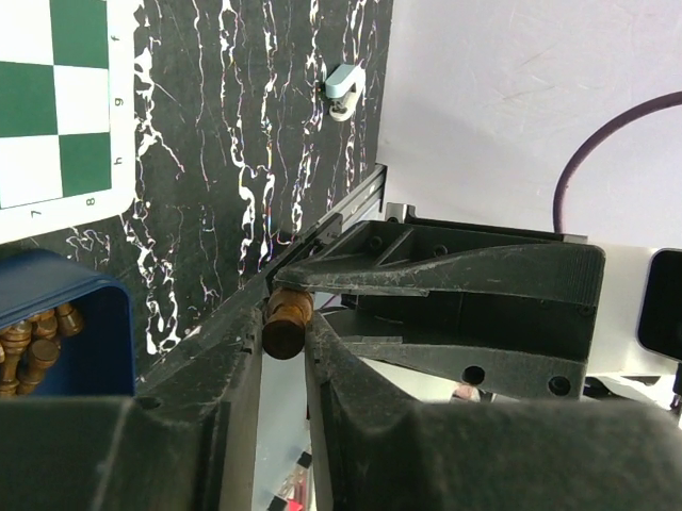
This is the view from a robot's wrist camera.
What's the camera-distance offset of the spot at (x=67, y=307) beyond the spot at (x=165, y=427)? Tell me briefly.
Just about 225mm.
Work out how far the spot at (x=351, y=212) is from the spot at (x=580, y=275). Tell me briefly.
I get 581mm.
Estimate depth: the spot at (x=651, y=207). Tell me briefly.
697mm, roughly.
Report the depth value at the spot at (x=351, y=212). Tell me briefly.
It's roughly 755mm from the lens.
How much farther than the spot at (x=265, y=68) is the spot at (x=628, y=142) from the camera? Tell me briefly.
The spot at (x=628, y=142) is 250mm farther back.
